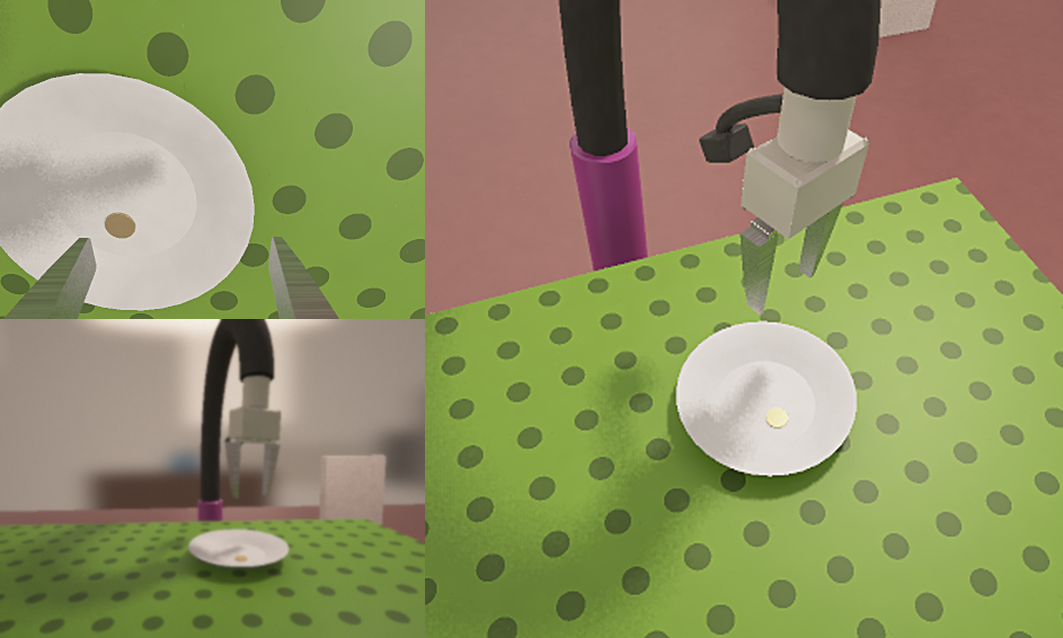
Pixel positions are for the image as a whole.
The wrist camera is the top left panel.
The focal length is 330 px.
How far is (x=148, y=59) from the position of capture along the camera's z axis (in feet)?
0.657

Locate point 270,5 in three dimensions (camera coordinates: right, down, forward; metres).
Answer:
(0.031, -0.082, 0.187)

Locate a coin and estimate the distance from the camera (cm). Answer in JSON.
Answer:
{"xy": [120, 226], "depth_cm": 24.2}

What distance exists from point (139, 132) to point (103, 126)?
2.3 centimetres

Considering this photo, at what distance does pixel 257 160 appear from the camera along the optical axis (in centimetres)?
22.4

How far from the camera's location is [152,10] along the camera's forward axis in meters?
0.190

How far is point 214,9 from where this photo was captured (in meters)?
0.188

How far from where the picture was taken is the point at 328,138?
0.709 feet

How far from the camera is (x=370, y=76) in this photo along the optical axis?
200 mm

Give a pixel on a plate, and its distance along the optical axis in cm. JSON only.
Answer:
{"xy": [105, 169], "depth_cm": 22.6}

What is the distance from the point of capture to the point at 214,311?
285mm

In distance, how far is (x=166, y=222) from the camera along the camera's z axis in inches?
9.53

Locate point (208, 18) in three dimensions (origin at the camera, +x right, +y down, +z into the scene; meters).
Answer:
(-0.002, -0.076, 0.190)
